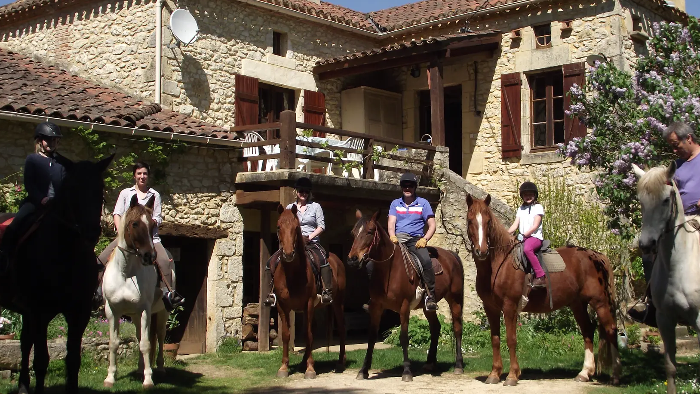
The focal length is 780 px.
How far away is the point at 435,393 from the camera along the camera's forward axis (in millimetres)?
8194

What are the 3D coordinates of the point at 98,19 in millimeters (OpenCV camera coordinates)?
(-5062, -3583, 15758)

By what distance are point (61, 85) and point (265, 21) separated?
14.9ft

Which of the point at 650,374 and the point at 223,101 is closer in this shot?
the point at 650,374

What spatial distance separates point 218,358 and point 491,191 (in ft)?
25.5

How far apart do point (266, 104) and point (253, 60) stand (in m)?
1.11

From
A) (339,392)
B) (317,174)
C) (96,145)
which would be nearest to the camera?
(339,392)

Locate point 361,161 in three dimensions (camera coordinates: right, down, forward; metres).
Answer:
(0.22, -0.67, 14.97)

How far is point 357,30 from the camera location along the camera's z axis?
1828 cm

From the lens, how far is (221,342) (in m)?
13.7

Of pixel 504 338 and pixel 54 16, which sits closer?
pixel 504 338

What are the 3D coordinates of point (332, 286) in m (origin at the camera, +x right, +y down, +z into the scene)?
(-0.23, 1.16, 10.08)

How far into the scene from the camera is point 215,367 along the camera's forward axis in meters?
11.3

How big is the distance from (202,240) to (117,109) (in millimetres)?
2740

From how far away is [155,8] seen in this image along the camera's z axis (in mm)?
14679

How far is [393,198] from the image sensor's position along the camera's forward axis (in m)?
15.4

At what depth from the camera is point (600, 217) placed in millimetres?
14621

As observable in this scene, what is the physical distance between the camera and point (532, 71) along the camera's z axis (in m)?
16.9

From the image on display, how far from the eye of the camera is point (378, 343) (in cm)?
1456

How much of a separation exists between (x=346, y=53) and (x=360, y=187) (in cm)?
507

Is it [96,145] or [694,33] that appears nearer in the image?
[694,33]

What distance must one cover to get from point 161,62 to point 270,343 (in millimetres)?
5550

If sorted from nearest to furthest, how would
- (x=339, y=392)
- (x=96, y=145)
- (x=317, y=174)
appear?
1. (x=339, y=392)
2. (x=96, y=145)
3. (x=317, y=174)
